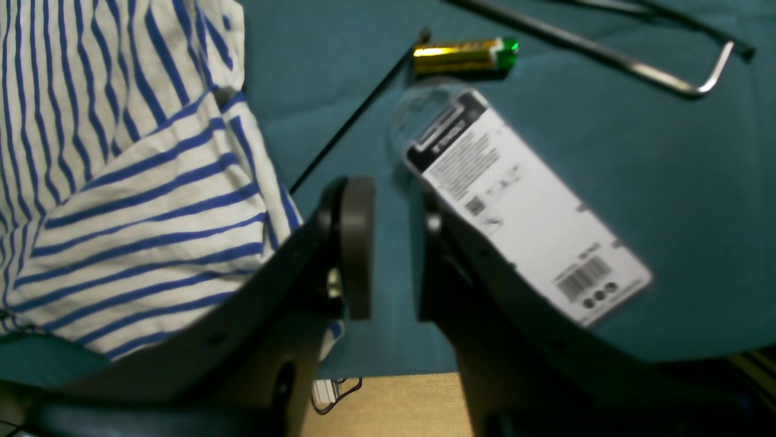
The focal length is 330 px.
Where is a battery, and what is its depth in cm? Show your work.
Pixel: (463, 55)
Edge pixels: (413, 59), (516, 53)
Span in pixels = sqrt((516 - 413)**2 + (59 - 53)**2) = 103 px
Physical span ~ 4.9 cm
Distance = focal length * physical span / span in pixels = 330 * 4.9 / 103 = 15.7 cm
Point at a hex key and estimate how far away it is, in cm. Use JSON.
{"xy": [667, 78], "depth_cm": 15.6}
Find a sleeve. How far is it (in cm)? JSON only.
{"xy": [139, 200], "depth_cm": 20.4}
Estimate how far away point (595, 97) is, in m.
0.16
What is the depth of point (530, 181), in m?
0.16
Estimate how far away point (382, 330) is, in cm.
20.1
